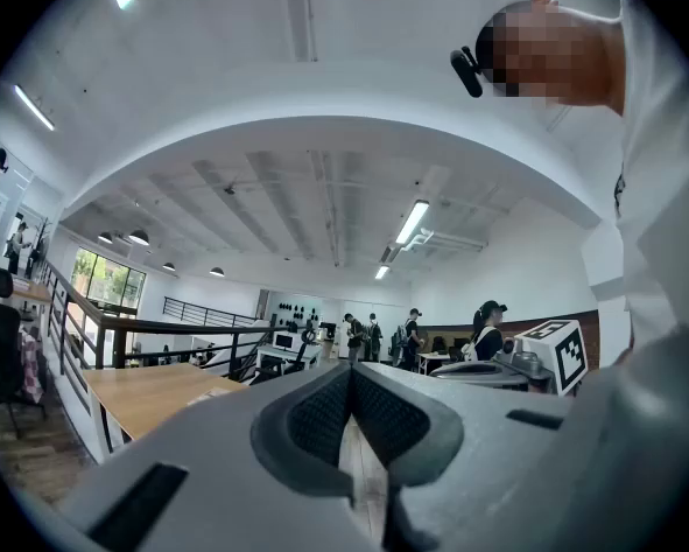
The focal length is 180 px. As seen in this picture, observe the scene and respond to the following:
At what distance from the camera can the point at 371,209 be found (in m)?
3.27

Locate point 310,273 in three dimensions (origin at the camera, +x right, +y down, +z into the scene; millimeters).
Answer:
(-1167, -82, 5998)

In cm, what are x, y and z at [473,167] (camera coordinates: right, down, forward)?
(75.0, -63.4, 78.8)

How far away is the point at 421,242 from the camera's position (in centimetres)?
286.3

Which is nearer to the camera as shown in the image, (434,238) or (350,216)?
(434,238)

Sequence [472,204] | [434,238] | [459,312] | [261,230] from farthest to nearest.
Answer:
1. [261,230]
2. [459,312]
3. [434,238]
4. [472,204]

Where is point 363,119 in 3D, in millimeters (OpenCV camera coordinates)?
(88, -755, 682)

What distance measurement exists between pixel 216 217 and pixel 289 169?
132.27 inches

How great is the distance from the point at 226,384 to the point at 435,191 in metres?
3.19

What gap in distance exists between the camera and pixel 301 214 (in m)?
4.00

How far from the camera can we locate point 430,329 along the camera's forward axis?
14.669 ft

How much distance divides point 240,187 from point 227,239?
326.4 cm

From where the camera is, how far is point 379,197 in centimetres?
292.0

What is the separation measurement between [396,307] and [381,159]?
4.62 metres

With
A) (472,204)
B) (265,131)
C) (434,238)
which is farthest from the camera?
(434,238)

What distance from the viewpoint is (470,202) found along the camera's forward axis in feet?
6.90

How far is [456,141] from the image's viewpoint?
2.227ft

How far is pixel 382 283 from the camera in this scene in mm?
5844

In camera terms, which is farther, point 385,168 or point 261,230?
point 261,230

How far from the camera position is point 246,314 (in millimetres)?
5892

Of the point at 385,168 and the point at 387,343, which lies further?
the point at 387,343

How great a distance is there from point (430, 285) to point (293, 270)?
4.48 meters

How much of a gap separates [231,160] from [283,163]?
1045 mm
